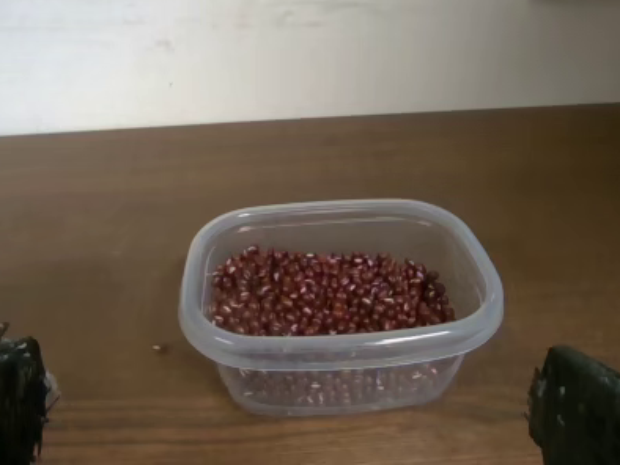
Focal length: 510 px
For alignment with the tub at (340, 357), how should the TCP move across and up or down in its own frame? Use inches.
It's 0.7 in right and 3.6 in down.
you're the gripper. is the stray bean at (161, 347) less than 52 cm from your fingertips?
Yes
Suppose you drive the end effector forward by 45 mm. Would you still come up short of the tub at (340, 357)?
Yes
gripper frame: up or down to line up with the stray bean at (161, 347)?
Go down.
